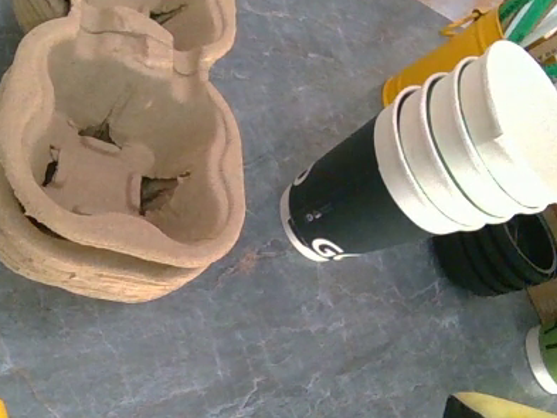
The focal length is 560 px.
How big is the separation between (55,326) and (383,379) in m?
0.232

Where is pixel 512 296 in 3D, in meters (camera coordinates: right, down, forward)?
(0.219, 0.083, 0.550)

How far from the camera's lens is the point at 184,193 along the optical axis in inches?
9.89

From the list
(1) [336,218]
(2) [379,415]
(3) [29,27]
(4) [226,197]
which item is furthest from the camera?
(2) [379,415]

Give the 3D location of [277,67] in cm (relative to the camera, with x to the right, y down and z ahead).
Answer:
(-0.2, -11.0, 43.9)

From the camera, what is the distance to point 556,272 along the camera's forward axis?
46.4cm

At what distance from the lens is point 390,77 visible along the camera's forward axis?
549 millimetres

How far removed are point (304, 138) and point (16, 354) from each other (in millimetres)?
263

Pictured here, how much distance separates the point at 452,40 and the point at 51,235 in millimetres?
396

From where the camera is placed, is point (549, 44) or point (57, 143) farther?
point (549, 44)

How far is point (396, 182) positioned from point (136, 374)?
16.7 centimetres

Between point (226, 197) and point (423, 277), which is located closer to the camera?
point (226, 197)

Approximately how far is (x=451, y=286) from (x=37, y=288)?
1.146 feet

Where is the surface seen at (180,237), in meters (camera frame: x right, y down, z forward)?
(-0.043, 0.012, 0.240)

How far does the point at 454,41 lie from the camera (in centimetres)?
48.3

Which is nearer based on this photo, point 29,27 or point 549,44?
point 29,27

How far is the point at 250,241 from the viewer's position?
355 mm

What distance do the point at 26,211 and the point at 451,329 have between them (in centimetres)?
37.0

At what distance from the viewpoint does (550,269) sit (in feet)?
1.507

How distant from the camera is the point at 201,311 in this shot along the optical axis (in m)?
0.312

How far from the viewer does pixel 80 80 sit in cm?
24.2

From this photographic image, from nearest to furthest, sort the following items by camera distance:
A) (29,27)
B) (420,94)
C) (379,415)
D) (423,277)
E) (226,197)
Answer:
(226,197)
(29,27)
(420,94)
(379,415)
(423,277)

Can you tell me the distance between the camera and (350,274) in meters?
0.408
